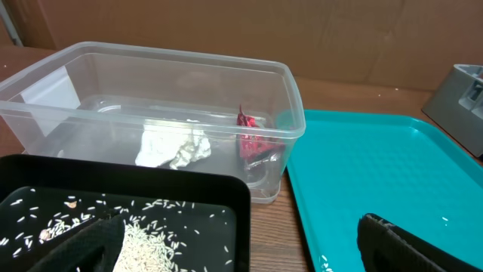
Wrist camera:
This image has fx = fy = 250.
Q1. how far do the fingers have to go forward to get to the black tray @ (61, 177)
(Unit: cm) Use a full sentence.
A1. Along the gripper's pointing direction, the black tray @ (61, 177) lies ahead of the fingertips by 14.8 cm.

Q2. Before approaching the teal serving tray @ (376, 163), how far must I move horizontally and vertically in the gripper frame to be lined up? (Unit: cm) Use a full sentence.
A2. Aligning the claw with the teal serving tray @ (376, 163) in the tool frame takes 20.4 cm to the right and 12.8 cm down.

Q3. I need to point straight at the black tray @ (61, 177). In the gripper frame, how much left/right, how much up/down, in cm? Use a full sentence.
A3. Aligning the claw with the black tray @ (61, 177) in the tool frame takes 19.8 cm to the left and 8.6 cm down.

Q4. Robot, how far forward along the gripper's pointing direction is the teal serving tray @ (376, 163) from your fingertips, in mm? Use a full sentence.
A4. Along where the gripper points, the separation between its tips and the teal serving tray @ (376, 163) is 245 mm.

